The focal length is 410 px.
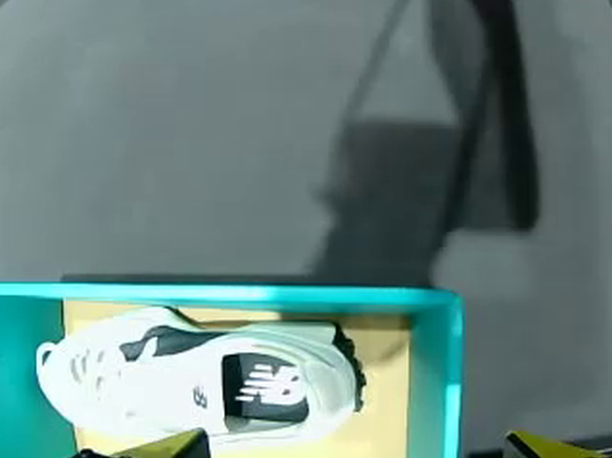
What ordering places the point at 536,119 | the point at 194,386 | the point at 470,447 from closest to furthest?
the point at 194,386 < the point at 470,447 < the point at 536,119

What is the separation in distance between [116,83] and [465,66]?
1.250ft

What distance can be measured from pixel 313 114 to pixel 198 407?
0.901 feet

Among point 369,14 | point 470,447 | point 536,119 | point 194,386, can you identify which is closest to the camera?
point 194,386

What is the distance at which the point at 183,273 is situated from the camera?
371 millimetres

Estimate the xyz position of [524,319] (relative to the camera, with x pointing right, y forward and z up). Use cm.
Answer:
(20.2, 33.2, -8.0)

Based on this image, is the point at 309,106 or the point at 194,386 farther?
the point at 309,106

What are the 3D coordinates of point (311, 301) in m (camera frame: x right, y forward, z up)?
(0.003, 0.217, -0.039)

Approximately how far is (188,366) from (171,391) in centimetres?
2.4

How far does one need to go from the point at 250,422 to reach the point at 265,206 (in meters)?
0.189

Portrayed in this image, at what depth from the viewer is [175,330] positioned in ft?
1.004

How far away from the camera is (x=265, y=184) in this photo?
1.231 ft

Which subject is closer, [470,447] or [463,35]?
[470,447]

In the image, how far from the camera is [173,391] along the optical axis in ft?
0.841

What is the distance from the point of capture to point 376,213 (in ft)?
1.183

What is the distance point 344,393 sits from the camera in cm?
24.5

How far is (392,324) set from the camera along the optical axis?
339mm

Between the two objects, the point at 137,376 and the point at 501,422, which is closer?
the point at 137,376

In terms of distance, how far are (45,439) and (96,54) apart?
0.433m

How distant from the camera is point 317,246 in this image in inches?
14.23

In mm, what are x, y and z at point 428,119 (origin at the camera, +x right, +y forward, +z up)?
(113, 369, 108)

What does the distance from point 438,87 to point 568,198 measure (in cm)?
17.2

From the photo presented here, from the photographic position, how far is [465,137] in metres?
0.364
